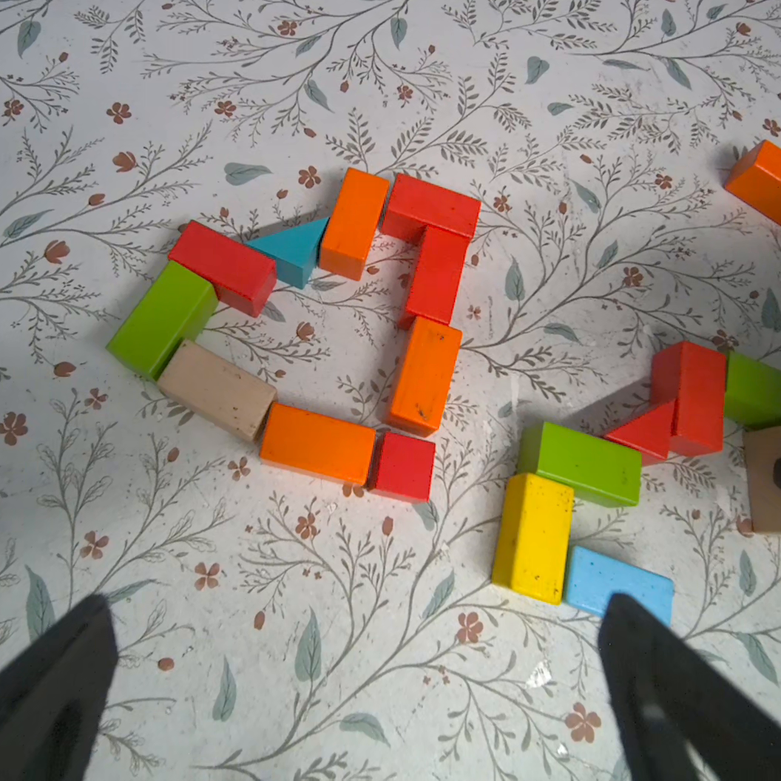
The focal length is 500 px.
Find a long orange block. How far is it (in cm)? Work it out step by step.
Pixel: (426, 369)
Edge pixels: (410, 431), (439, 324)
Size in pixels = √((439 − 410)² + (431 − 324)²) = 111 px
Physical size ≈ 6.2 cm
Depth = focal length × physical size / size in pixels = 500 × 6.2 / 111 = 27.9 cm
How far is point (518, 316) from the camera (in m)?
0.339
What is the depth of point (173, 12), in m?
0.390
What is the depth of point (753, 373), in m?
0.312
